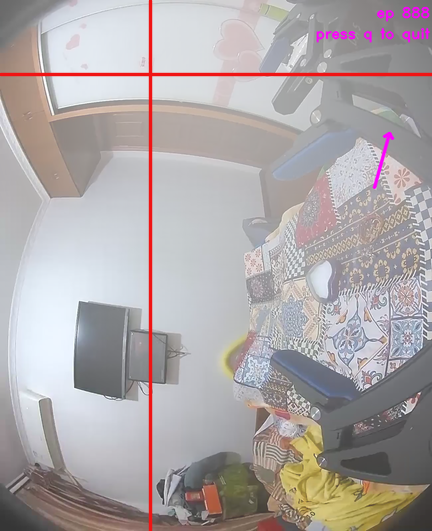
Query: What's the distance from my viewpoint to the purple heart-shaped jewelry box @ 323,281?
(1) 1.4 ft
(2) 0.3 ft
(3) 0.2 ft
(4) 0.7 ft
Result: (1) 1.4 ft
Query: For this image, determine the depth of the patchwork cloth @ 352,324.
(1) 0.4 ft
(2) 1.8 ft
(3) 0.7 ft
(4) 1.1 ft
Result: (4) 1.1 ft
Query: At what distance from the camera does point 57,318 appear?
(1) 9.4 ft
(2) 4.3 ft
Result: (2) 4.3 ft
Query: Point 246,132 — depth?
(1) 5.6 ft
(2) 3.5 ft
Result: (1) 5.6 ft
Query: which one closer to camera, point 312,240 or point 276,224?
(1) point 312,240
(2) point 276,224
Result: (1) point 312,240
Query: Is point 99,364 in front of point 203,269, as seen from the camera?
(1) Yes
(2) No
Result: (1) Yes
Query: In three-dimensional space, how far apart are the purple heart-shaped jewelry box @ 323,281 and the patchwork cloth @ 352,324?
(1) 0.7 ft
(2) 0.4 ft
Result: (2) 0.4 ft
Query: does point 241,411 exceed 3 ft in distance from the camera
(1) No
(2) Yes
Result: (2) Yes
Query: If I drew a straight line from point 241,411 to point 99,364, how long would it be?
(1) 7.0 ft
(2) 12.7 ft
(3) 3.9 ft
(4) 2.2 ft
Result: (3) 3.9 ft
